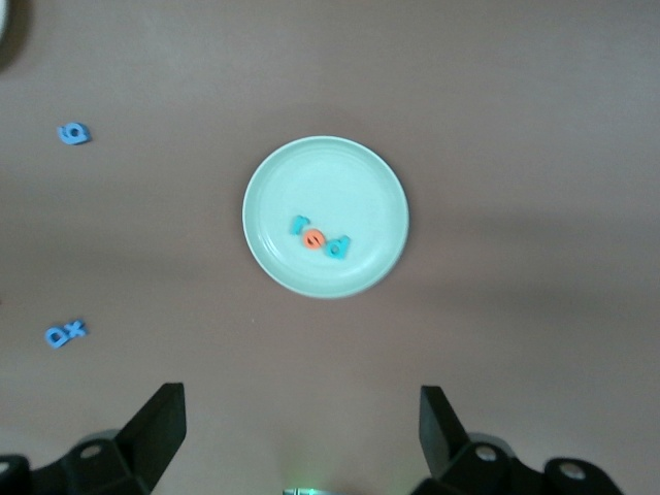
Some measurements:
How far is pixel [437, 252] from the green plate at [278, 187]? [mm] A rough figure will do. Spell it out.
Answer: two hundred fifteen millimetres
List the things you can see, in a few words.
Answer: Plate, small colourful letters, black gripper fingers
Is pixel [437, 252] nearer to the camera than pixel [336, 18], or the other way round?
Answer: pixel [336, 18]
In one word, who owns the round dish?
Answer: Unknown
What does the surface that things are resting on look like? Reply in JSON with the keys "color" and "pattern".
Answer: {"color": "greyish beige", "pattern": "plain"}
